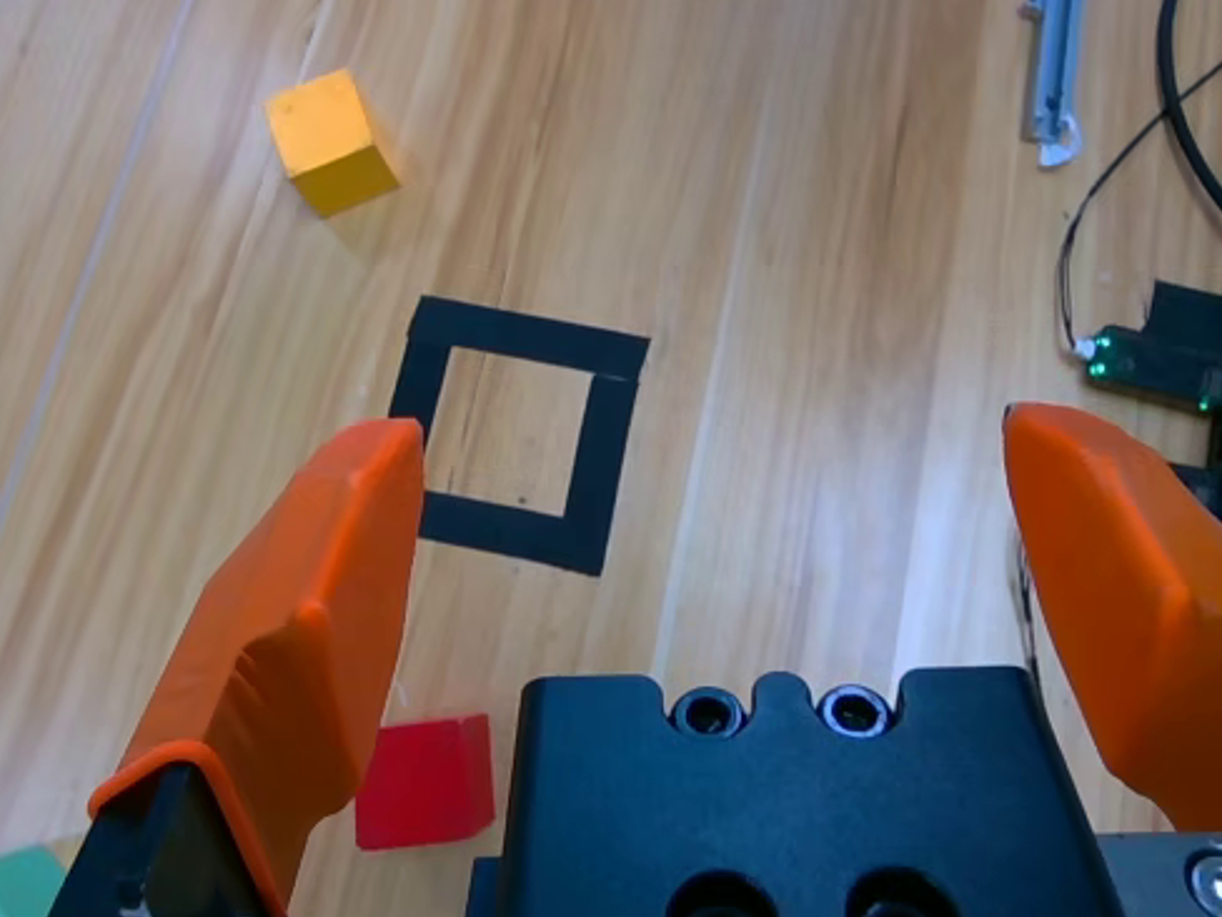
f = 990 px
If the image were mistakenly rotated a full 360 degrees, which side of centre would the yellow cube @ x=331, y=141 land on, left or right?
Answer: Left.
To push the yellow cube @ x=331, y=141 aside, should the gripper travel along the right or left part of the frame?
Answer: Left.
